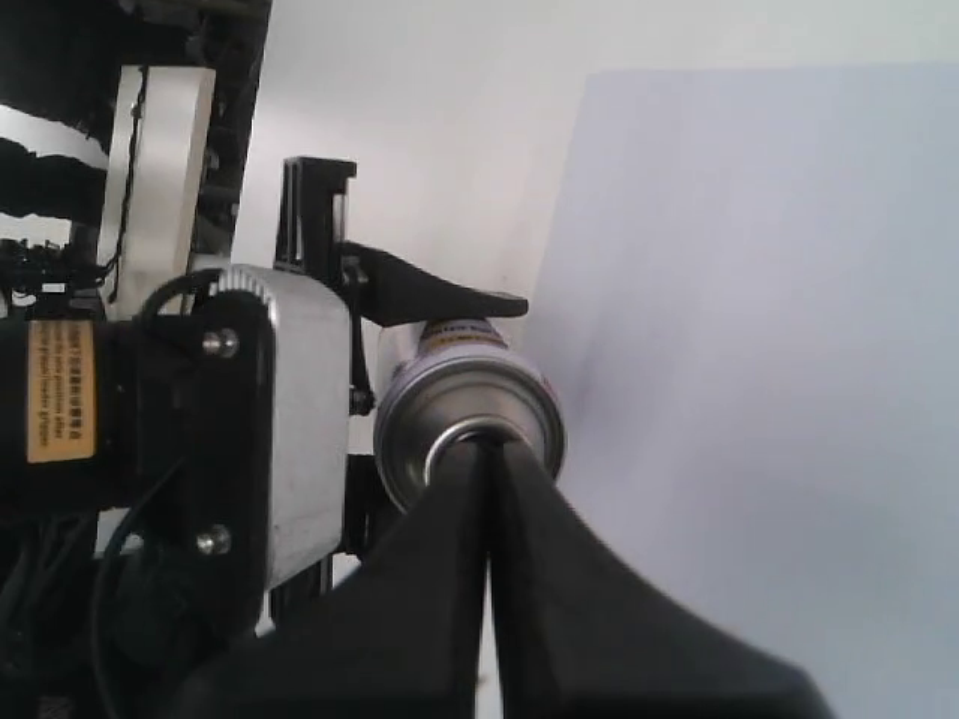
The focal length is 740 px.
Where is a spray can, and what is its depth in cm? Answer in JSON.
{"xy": [454, 385], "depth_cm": 23.5}
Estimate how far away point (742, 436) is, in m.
0.257
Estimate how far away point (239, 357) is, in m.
0.182
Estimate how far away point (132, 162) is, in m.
2.913
